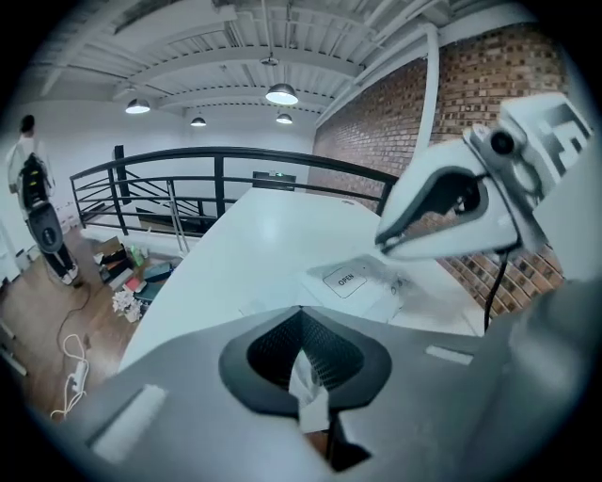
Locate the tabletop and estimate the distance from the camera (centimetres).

<264, 236>, 31.0 centimeters

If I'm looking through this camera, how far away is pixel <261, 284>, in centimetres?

19.4 centimeters

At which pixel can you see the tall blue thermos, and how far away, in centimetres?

I can't see the tall blue thermos here.

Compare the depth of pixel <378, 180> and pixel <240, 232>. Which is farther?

pixel <378, 180>

